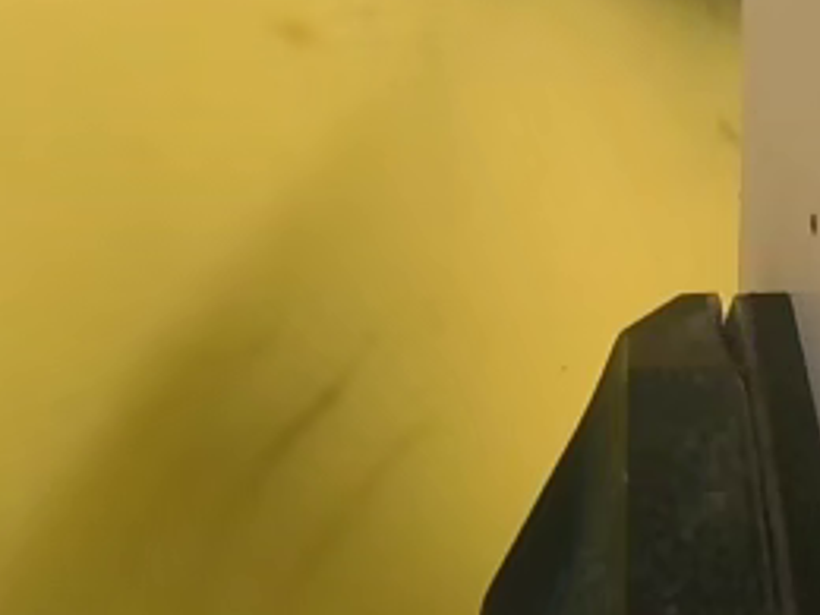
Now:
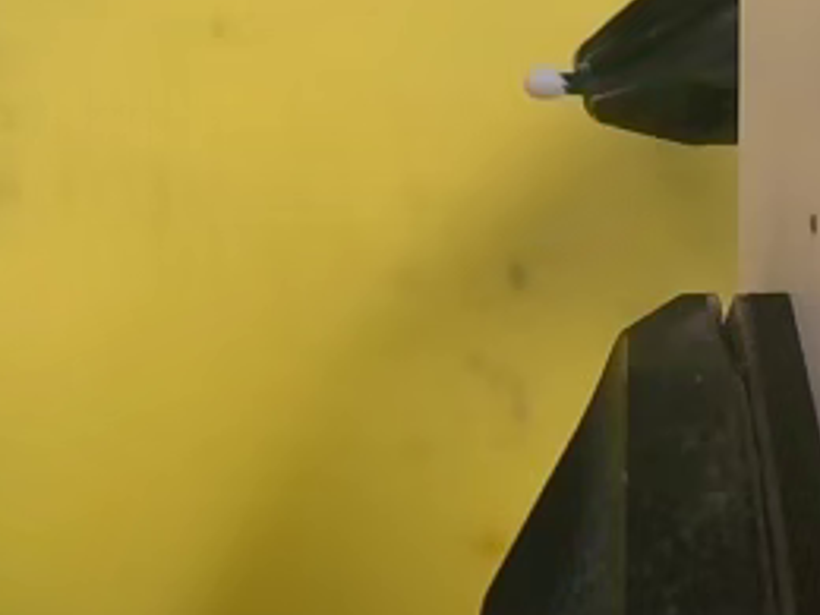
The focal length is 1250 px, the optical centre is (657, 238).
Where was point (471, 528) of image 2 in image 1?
[277, 10]
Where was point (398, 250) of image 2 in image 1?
out of view
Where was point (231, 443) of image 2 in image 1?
out of view
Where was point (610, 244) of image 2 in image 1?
out of view
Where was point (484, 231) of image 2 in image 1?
out of view
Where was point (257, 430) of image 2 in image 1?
out of view
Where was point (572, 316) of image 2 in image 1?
out of view
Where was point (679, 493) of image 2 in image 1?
on the gripper
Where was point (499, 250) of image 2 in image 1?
out of view
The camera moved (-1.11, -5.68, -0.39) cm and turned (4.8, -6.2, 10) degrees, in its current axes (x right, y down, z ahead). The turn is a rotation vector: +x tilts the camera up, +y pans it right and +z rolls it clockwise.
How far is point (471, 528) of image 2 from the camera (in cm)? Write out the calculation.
Match in image 1: (277, 10)
Lens distortion: small
Corrected for the turn = (277, 10) rotated by (-4.8, 6.2, -10) degrees = (400, 176)
Parallax in y = 176 - 528 = -352 px
Pixels from centre = 176 - 238 = -62 px
Depth = (focal length · move down - pixels from centre · move ahead) / parallax = (1250 · (-5.68) - (-62) · (-0.39)) / (-352) = (-7100 - 24.18) / (-352) = -7124.18 / (-352) = 20.2 cm
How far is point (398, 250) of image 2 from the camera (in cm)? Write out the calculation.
Match in image 1: out of view, so can't triangulate
Estimated depth ≈ 24.0 cm
